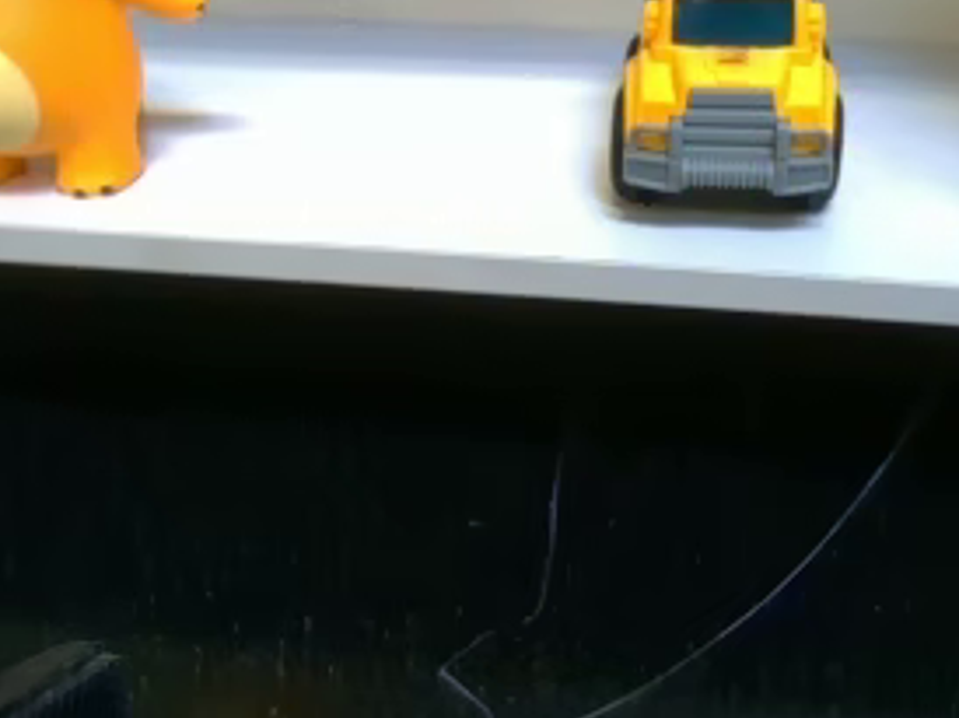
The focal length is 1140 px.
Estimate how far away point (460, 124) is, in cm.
38.0
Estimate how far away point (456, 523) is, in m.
0.351
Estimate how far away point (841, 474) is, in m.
0.371
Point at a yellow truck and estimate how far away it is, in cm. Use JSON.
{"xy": [726, 103], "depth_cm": 29.0}
